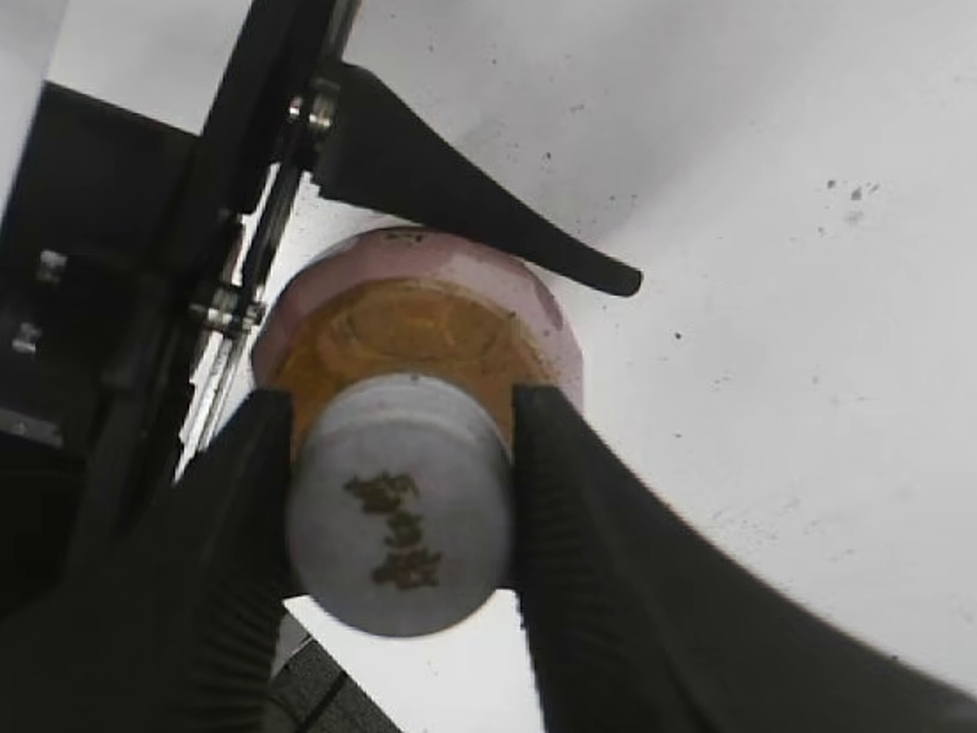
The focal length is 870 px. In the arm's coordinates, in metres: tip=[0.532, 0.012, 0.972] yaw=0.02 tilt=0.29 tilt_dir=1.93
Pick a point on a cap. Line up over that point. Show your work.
Cap: at (399, 523)
Where the gripper would land: (406, 457)
Gap right in the picture ≈ 0.001 m
Gap up in the picture ≈ -0.003 m
Picture right, in the arm's axes = (cos(yaw), sin(yaw)) = (cos(0.02), sin(0.02)) = (1.000, 0.020)
Picture up, in the arm's axes = (-sin(yaw), cos(yaw)) = (-0.020, 1.000)
Move = gap right × picture right + gap up × picture up = 0.001 × (1.000, 0.020) + (-0.003) × (-0.020, 1.000) = (0.001, -0.003) m
Goal = tip + move = (0.532, 0.012) + (0.001, -0.003) = (0.533, 0.009) m
Length of the move = √(0.001² + (-0.003)²) = 0.003 m
Lined up to begin with (within 0.02 m)? 0.003 < 0.02, so yes
